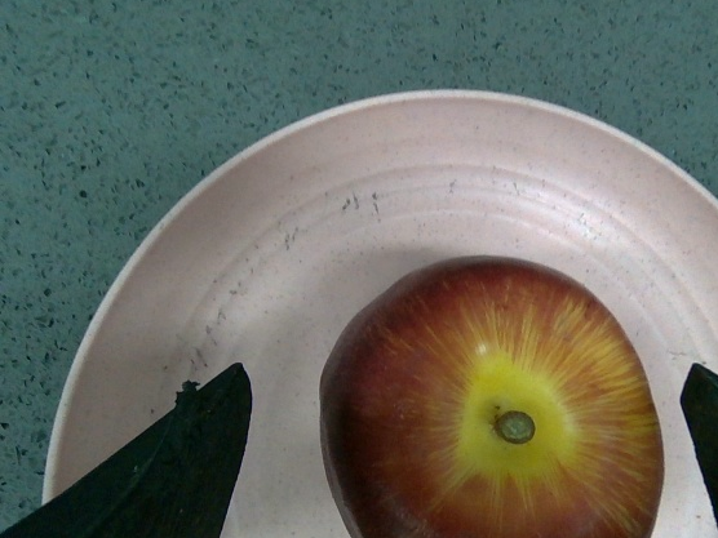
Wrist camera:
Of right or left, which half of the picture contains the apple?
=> right
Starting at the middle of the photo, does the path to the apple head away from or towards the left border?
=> away from
